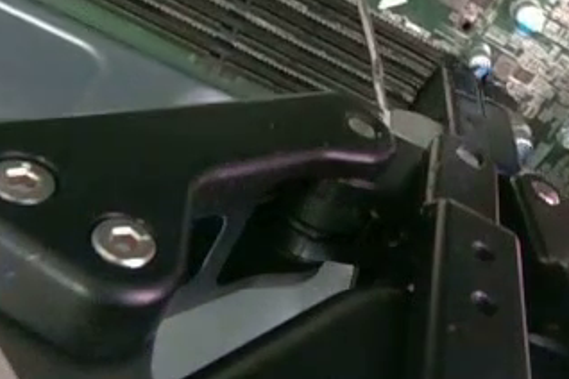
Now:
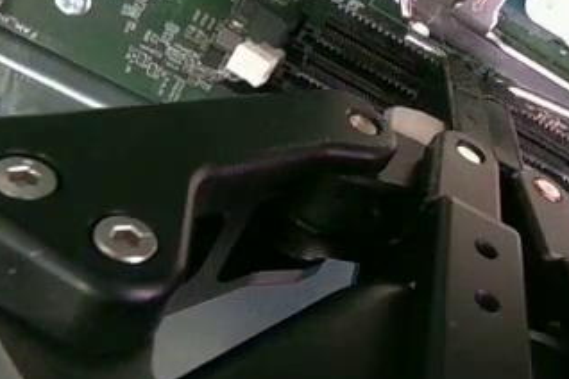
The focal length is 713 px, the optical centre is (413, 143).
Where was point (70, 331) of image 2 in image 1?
on the gripper
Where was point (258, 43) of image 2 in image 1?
out of view
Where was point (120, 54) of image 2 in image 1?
out of view
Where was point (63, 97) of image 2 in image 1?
out of view
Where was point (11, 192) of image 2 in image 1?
on the gripper
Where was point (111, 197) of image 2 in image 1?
on the gripper
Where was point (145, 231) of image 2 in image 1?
on the gripper
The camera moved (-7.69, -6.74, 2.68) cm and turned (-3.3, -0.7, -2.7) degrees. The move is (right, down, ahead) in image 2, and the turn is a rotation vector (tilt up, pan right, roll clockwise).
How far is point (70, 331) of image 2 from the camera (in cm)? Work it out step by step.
Match in image 1: it moves with the camera, so can't triangulate
Depth by eye ≈ 6.7 cm
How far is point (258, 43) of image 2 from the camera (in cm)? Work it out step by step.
Match in image 1: out of view, so can't triangulate
Depth by eye ≈ 14.2 cm
